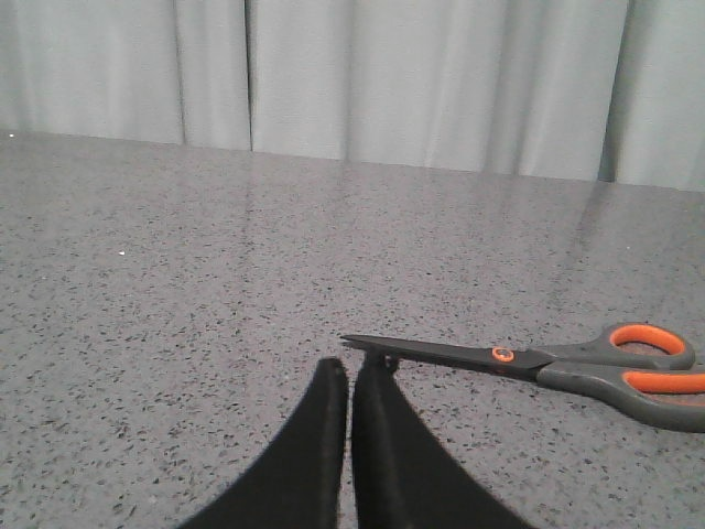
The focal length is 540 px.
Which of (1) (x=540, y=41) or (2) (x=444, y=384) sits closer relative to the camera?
(2) (x=444, y=384)

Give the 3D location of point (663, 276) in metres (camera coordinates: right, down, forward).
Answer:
(0.228, 0.025, 0.403)

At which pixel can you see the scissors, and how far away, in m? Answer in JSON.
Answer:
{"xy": [529, 363], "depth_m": 0.271}

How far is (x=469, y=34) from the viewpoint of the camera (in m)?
0.544

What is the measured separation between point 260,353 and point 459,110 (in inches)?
15.87

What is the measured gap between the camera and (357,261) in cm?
37.4

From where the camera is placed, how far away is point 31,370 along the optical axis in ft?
0.794

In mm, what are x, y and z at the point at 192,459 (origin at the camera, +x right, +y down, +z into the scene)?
(-60, 81, 204)

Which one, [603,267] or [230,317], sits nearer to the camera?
[230,317]

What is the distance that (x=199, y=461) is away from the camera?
0.670ft

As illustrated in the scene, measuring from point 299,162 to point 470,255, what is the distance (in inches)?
9.85

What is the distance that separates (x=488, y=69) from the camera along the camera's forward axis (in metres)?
0.568

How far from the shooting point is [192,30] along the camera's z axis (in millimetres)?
547

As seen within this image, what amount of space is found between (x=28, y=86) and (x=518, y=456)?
58.8 centimetres

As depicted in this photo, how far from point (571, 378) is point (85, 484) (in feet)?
0.693

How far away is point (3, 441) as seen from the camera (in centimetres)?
20.4

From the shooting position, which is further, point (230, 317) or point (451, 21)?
point (451, 21)

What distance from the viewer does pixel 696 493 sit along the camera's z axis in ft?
0.702
